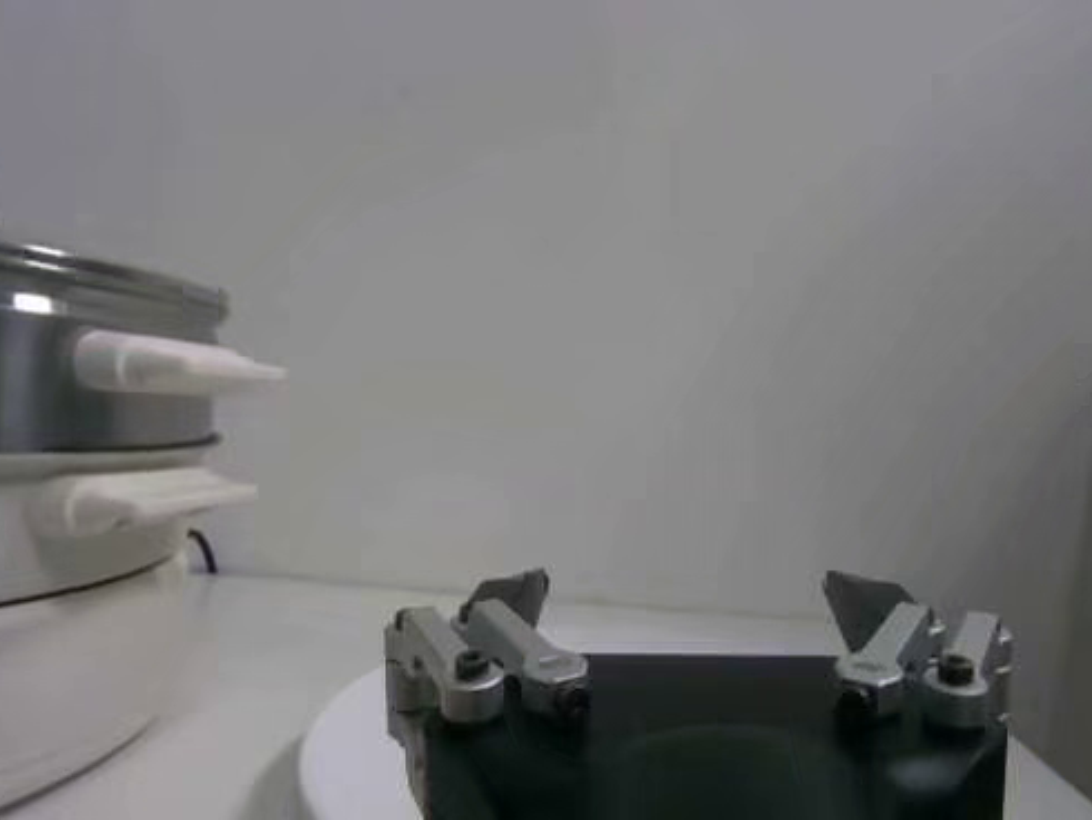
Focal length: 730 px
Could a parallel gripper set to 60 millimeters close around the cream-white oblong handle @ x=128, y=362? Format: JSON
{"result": true}
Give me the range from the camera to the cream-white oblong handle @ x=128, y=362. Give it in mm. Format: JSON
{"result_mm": 302}
